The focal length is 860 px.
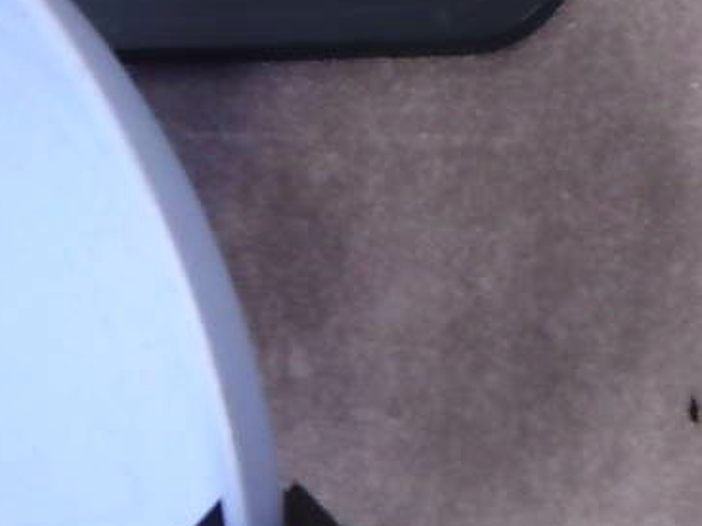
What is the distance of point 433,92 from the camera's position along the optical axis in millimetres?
241

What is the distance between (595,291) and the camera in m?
0.22

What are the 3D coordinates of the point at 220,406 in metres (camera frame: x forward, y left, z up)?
(0.090, 0.014, -0.015)

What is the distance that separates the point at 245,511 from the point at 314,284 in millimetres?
151

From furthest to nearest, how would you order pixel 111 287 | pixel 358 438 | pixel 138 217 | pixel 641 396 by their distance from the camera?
pixel 358 438 → pixel 641 396 → pixel 111 287 → pixel 138 217

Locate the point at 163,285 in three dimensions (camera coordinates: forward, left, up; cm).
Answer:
(8.9, 1.9, -0.2)

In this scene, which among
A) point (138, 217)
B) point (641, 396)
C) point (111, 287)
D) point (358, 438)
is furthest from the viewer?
point (358, 438)

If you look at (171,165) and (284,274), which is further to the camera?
(284,274)

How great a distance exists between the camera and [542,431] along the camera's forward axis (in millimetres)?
214

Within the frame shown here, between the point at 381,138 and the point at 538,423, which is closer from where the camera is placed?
the point at 538,423

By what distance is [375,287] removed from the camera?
0.774ft

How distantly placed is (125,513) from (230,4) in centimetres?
17.3

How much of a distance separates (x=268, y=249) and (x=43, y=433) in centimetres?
11.0

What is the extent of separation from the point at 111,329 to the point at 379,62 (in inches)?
5.61

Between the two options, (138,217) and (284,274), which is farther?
(284,274)

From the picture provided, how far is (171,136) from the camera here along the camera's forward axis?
26.9 cm

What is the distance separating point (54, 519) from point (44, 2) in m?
0.10

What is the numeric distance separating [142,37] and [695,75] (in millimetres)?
158

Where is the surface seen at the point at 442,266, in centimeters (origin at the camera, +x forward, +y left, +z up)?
(23.1, -2.4, -0.1)

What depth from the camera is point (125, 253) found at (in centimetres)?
12.4

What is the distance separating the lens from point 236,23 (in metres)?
0.26

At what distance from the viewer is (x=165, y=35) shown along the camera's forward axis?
0.878 ft

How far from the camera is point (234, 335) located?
0.305ft
